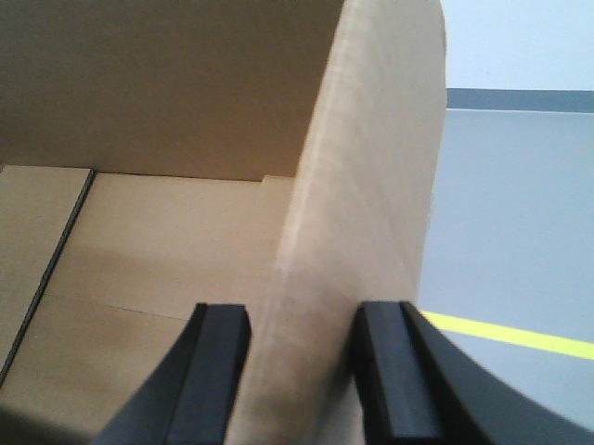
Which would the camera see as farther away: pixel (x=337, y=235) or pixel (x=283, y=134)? Pixel (x=283, y=134).
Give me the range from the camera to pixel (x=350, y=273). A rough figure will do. About 110 millimetres.
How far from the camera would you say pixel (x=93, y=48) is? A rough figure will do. About 262 millimetres.
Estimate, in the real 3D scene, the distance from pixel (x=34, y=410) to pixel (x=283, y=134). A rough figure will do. About 277 millimetres.
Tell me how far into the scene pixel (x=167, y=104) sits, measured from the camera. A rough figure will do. About 294 millimetres.
